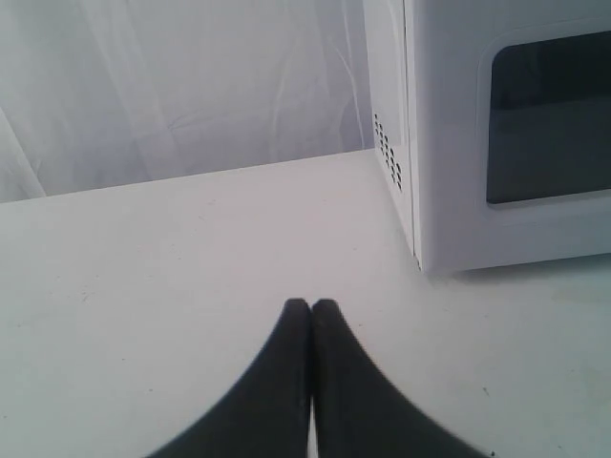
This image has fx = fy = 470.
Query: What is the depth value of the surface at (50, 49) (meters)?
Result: It's roughly 0.587 meters from the lens.
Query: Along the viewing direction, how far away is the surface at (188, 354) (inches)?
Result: It's 14.8 inches away.
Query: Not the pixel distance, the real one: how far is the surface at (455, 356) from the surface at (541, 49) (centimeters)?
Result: Looks like 20.8 centimeters.
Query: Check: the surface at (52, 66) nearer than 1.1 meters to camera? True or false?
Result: True
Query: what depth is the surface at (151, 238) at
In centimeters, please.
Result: Roughly 51.1 centimeters from the viewpoint.
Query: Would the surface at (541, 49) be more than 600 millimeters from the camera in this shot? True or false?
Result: False
